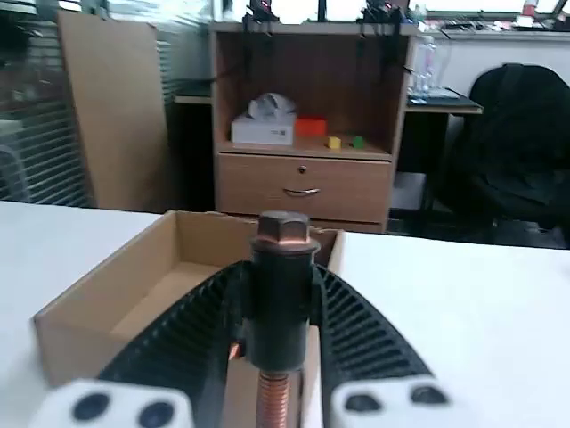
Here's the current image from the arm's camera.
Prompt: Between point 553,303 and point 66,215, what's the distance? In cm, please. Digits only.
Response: 46.1

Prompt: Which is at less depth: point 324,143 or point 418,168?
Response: point 324,143

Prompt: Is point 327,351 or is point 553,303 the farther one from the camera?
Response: point 553,303

